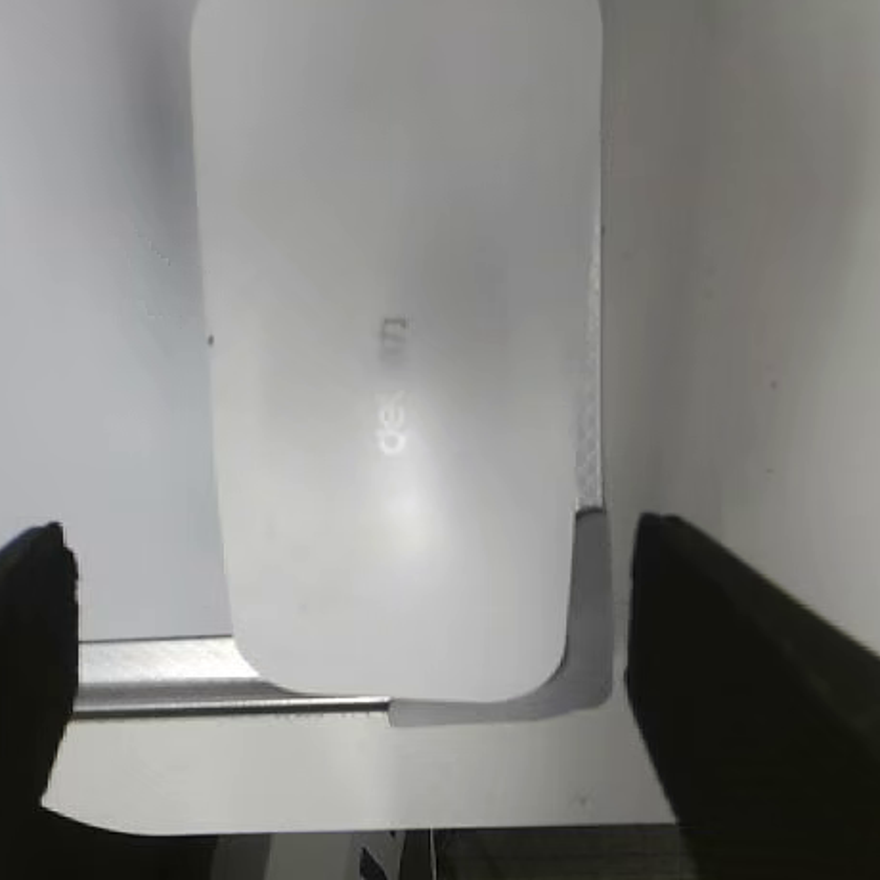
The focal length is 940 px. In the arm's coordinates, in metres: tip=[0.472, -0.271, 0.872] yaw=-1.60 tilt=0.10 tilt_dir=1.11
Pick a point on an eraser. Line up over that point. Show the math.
Eraser: at (404, 326)
Spot straight below the gripper: (367, 438)
Gap right in the image ≈ 0.005 m
Gap up in the image ≈ 0.020 m
Image right, in the arm's axes = (cos(yaw), sin(yaw)) = (cos(-1.60), sin(-1.60)) = (-0.029, -1.000)
Image up, in the arm's axes = (-sin(yaw), cos(yaw)) = (1.000, -0.029)
Move = gap right · image right + gap up · image up = 0.005 · (-0.029, -1.000) + 0.020 · (1.000, -0.029) = (0.020, -0.006) m
New position = tip + move = (0.472, -0.271) + (0.020, -0.006) = (0.492, -0.277) m
Length of the move = √(0.020² + (-0.006)²) = 0.021 m
Lined up to begin with (within 0.02 m)? 0.021 ≥ 0.02, so no
